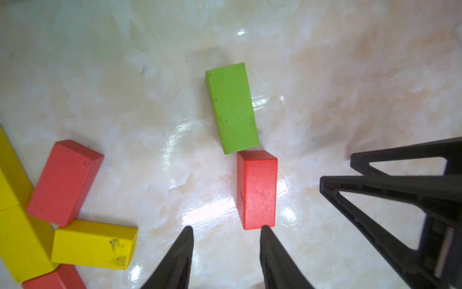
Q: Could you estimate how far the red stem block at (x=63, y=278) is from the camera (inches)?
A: 5.5 inches
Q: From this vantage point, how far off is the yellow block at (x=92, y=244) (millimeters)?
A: 137 millimeters
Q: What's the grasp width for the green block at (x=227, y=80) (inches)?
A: 1.1 inches
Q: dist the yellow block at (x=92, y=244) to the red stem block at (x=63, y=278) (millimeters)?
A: 42 millimeters
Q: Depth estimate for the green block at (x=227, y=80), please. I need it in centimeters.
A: 11.7 centimeters
